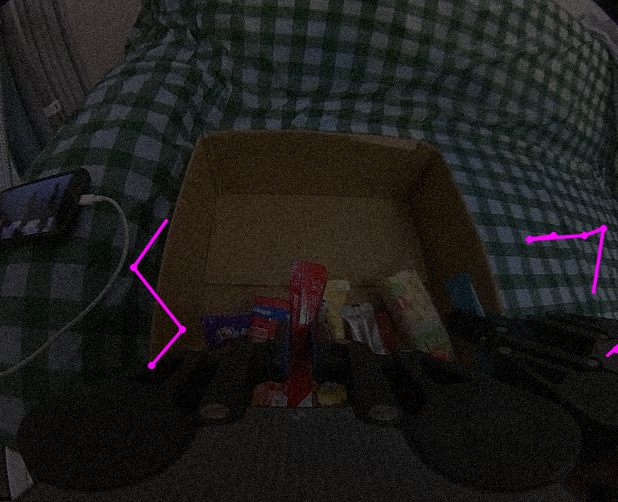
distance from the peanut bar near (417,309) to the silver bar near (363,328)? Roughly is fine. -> Approximately 59 mm.
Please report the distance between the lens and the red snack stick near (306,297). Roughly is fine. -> I'd say 155 mm.
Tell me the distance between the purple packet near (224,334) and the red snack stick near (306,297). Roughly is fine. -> My estimate is 145 mm.
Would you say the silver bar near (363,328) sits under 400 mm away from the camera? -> Yes.
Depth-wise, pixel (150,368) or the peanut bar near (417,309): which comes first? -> Pixel (150,368) sits closer.
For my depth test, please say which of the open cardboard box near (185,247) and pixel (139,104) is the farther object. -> Pixel (139,104), it's more distant.
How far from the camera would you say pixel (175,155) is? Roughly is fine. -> Its depth is about 327 mm.
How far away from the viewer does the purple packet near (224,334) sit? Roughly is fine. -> The depth is 265 mm.
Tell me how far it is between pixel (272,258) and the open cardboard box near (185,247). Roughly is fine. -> My estimate is 105 mm.
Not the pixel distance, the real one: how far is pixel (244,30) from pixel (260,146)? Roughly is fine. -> Close to 308 mm.
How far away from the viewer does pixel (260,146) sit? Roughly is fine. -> Depth: 305 mm.
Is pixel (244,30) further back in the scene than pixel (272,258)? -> Yes.
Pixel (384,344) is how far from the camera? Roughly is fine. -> I'd say 259 mm.
